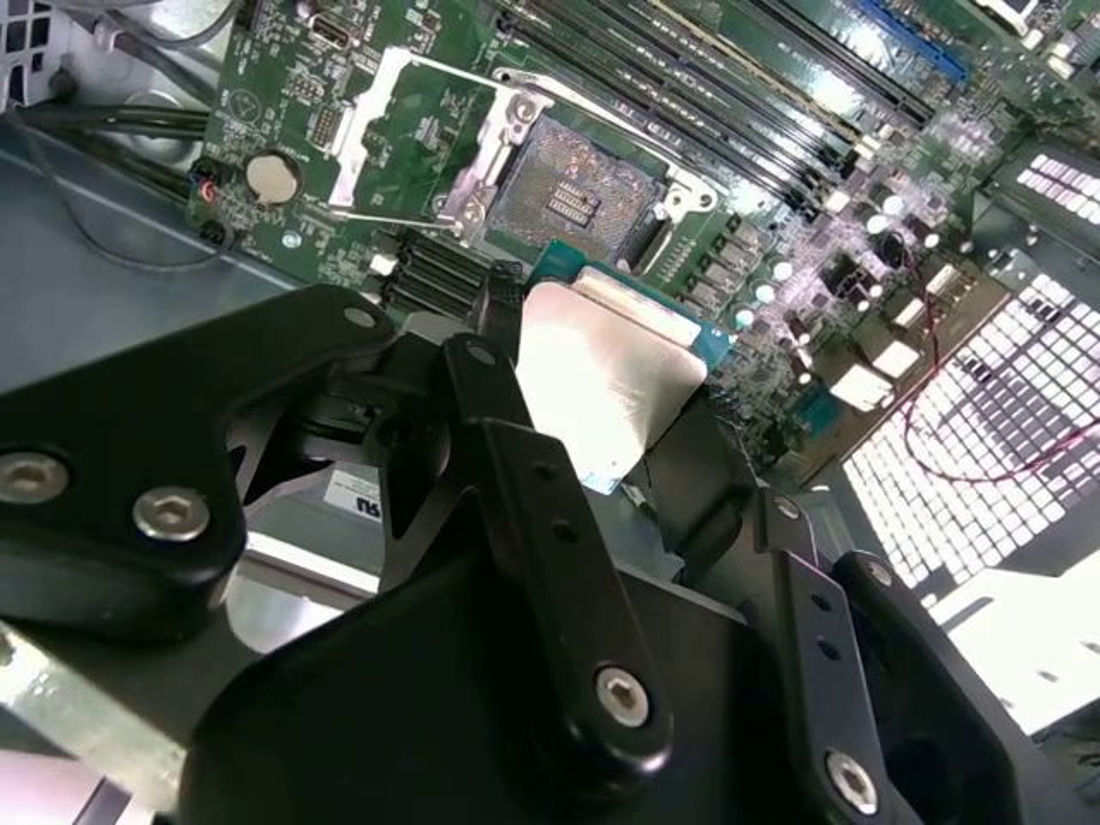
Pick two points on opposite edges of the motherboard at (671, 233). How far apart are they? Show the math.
Physical size ≈ 32.3 cm
Endpoints: (205, 233), (966, 233)
Size in pixels = 966 - 205 = 761 px
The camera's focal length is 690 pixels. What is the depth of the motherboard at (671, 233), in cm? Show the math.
Distance from the camera = focal length × physical size / size in pixels = 690 × 32.3 / 761 = 29.3 cm
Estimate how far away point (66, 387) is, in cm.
6.7
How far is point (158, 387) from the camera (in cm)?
7.3
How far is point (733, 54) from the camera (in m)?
0.249
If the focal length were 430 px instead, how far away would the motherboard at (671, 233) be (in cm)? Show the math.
Distance from the camera = focal length × physical size / size in pixels = 430 × 32.3 / 761 = 18.3 cm
